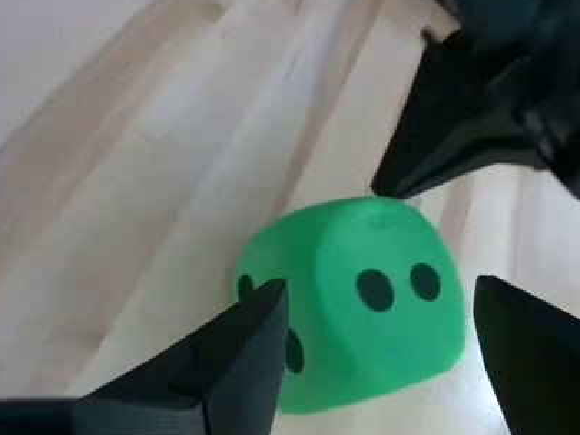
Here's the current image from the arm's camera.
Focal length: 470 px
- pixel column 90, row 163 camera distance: 9.0 in
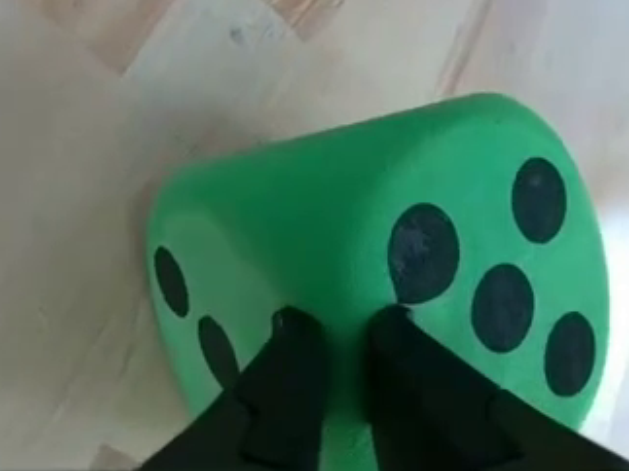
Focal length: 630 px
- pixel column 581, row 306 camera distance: 5.1 in
